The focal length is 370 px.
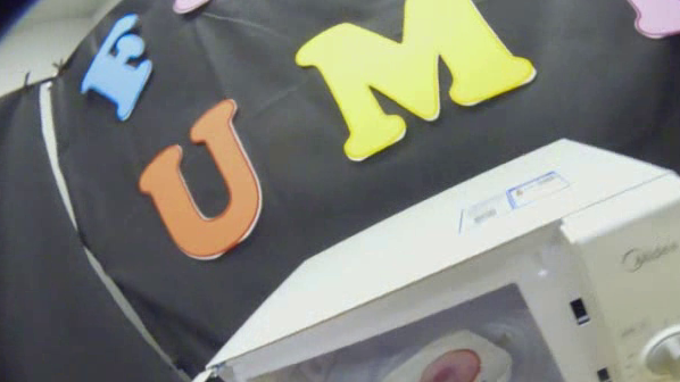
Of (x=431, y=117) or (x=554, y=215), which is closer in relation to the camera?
(x=554, y=215)

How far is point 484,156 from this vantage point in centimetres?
56.7

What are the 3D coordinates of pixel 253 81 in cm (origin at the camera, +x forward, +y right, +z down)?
(69.3, -18.8, -25.4)

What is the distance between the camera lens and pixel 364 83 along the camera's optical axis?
62.6 cm

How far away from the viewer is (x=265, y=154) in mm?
702

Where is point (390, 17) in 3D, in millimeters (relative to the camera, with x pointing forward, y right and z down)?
(598, 60, -368)

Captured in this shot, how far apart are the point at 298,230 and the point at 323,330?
1.487 ft

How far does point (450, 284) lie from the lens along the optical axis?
8.28 inches

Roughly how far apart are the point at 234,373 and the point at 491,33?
2.157 ft

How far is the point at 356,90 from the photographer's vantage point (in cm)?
63.1

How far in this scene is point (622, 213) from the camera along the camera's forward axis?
14.8cm

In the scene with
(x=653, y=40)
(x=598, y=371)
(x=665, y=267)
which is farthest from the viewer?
(x=653, y=40)

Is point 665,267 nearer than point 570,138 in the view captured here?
Yes

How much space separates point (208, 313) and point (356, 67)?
0.704 m

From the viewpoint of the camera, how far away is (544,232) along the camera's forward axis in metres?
0.183

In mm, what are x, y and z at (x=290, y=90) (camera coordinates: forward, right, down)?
(670, -105, -219)

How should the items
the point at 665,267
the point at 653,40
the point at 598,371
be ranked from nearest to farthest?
the point at 665,267 → the point at 598,371 → the point at 653,40

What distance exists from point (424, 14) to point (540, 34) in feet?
0.670

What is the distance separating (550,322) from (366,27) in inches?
24.48

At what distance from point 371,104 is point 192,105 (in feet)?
1.348

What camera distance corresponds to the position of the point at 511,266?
19.4 cm

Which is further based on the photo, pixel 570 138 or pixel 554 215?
pixel 570 138

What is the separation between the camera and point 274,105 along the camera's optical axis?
685 mm
